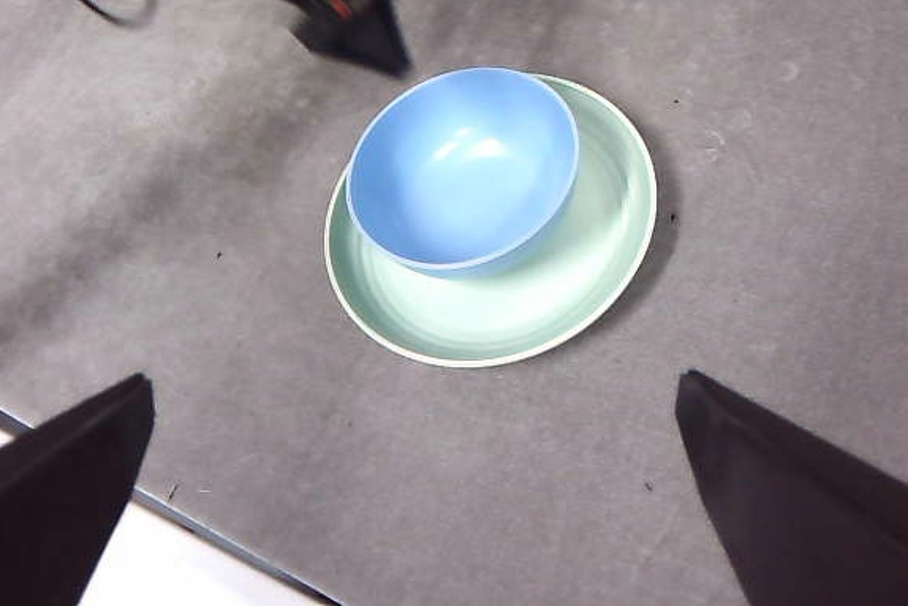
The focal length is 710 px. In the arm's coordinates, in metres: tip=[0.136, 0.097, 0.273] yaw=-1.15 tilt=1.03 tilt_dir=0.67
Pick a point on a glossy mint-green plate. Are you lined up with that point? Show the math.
Glossy mint-green plate: at (505, 317)
Spot straight below the gripper: (627, 599)
Offset right in the image ≈ -0.044 m
Offset up in the image ≈ 0.142 m
Image right, in the arm's axes = (cos(yaw), sin(yaw)) = (cos(-1.15), sin(-1.15)) = (0.408, -0.913)
Image up, in the arm's axes = (-sin(yaw), cos(yaw)) = (0.913, 0.408)
Move = offset right * image right + offset up * image up = -0.044 * (0.408, -0.913) + 0.142 * (0.913, 0.408) = (0.112, 0.098) m
Target = tip + move = (0.136, 0.097) + (0.112, 0.098) = (0.248, 0.195) m
Length of the move = sqrt(0.112^2 + 0.098^2) = 0.149 m
Lined up (within 0.02 m)? 0.149 >= 0.02, so no
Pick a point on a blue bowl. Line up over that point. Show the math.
Blue bowl: at (462, 170)
Spot straight below the gripper: (627, 599)
Offset right in the image ≈ -0.064 m
Offset up in the image ≈ 0.250 m
Image right, in the arm's axes = (cos(yaw), sin(yaw)) = (cos(-1.15), sin(-1.15)) = (0.408, -0.913)
Image up, in the arm's axes = (-sin(yaw), cos(yaw)) = (0.913, 0.408)
Move = offset right * image right + offset up * image up = -0.064 * (0.408, -0.913) + 0.250 * (0.913, 0.408) = (0.202, 0.160) m
Target = tip + move = (0.136, 0.097) + (0.202, 0.160) = (0.338, 0.257) m
Length of the move = sqrt(0.202^2 + 0.160^2) = 0.258 m
Lined up already (within 0.02 m)? 0.258 >= 0.02, so no
